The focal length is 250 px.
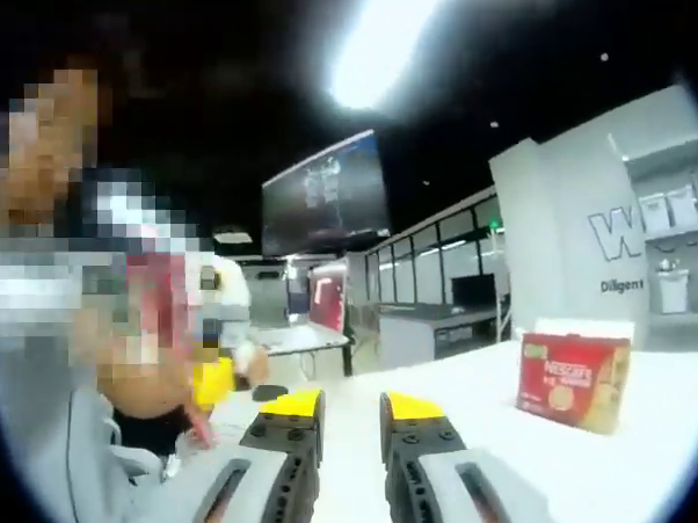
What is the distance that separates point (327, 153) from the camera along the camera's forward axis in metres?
0.806

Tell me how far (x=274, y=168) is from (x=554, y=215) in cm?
316.6

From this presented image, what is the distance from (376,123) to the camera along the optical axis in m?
2.130

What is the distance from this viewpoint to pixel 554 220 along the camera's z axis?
1.768 m

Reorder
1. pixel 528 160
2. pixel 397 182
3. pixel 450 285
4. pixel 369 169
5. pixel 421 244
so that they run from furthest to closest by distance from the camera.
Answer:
pixel 421 244
pixel 450 285
pixel 397 182
pixel 528 160
pixel 369 169

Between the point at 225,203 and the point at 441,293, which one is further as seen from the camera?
the point at 441,293

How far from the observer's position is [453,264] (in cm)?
410.9

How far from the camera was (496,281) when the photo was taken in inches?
85.35

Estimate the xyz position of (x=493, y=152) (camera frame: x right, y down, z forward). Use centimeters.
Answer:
(170.7, -133.7, 236.5)

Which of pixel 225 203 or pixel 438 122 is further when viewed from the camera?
pixel 225 203

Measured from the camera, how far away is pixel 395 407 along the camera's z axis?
0.272 feet

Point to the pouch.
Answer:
(166, 325)

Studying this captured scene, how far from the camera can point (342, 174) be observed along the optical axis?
2.509ft

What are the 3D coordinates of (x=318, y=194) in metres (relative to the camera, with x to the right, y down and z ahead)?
(-0.106, -0.234, 0.828)

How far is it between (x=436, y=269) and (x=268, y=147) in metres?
3.638

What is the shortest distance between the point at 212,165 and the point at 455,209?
12.393ft

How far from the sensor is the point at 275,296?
481.9 cm

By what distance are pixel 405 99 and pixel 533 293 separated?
2.257 m
